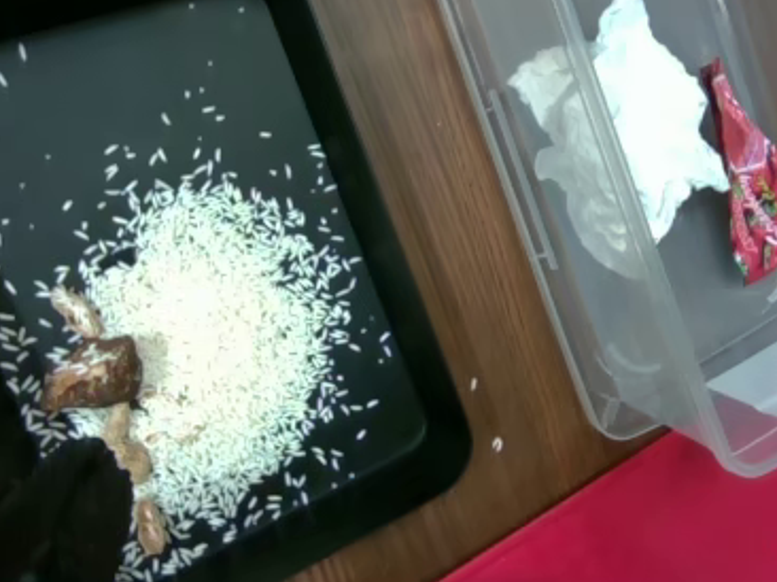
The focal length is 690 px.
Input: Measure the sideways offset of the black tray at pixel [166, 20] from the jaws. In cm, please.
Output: 13.6 cm left.
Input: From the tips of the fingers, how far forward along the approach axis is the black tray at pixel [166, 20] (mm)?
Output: 260 mm.
